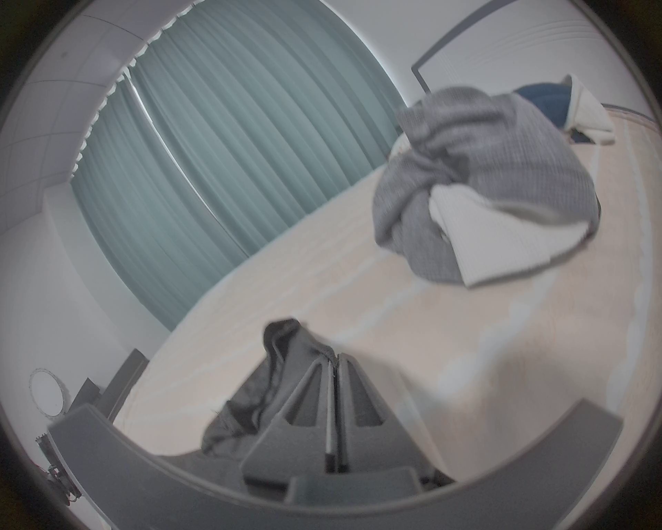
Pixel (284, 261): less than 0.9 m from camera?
Yes.
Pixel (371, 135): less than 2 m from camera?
Yes.
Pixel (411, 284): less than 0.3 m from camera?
Yes.
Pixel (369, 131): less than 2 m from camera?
Yes.
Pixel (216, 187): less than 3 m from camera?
Yes.
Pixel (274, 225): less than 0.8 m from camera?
No.
